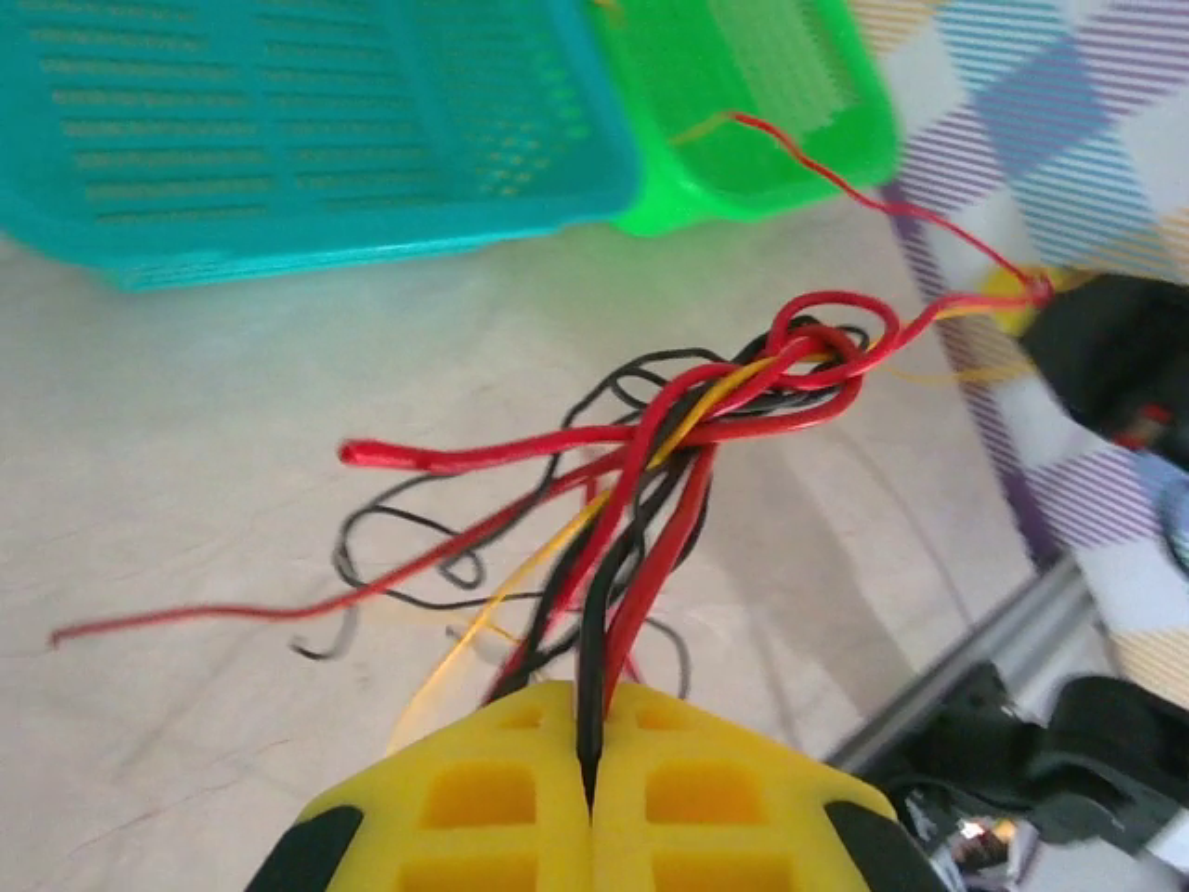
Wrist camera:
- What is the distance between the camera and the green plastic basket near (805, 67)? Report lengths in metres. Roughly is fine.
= 0.55
